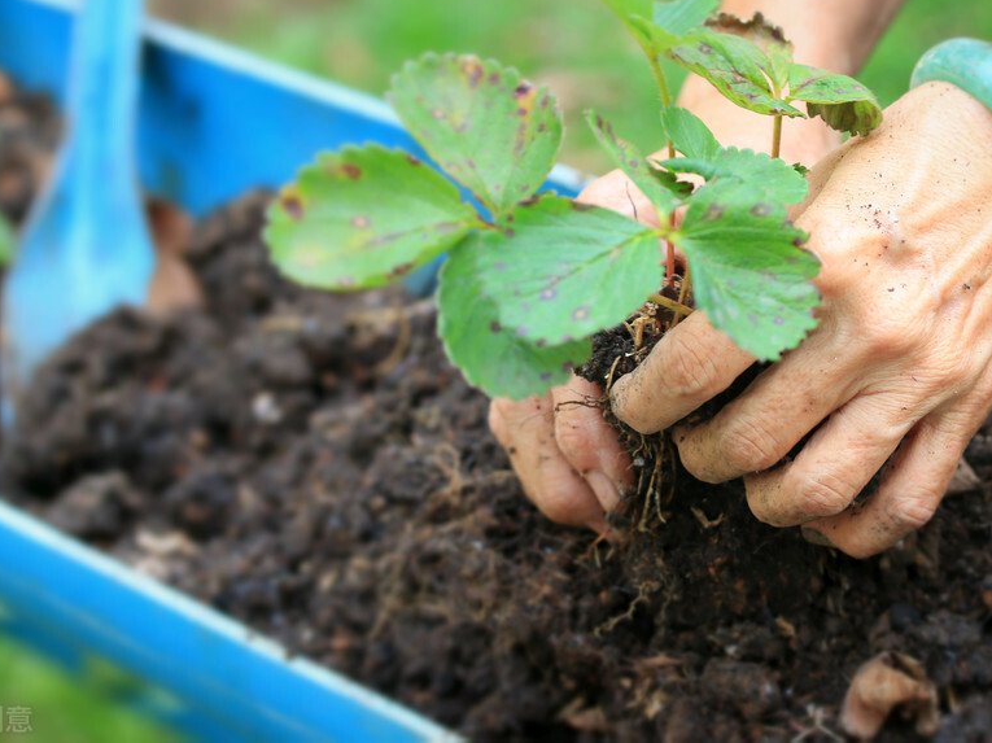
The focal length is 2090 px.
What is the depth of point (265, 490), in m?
0.71
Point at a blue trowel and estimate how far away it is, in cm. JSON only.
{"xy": [88, 161], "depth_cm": 83.7}
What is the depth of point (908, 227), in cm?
51.4
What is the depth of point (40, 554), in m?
0.67
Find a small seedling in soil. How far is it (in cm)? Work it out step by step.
Location: (556, 239)
Edge pixels: (275, 250), (875, 122)
Span in pixels = √((875 - 275)² + (250 - 122)²) = 614 px
Real span ≈ 14.0 cm
Distance from the camera = focal length · real span / span in pixels = 2090 · 14.0 / 614 = 47.7 cm
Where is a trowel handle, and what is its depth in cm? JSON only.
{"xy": [108, 30], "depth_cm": 83.9}
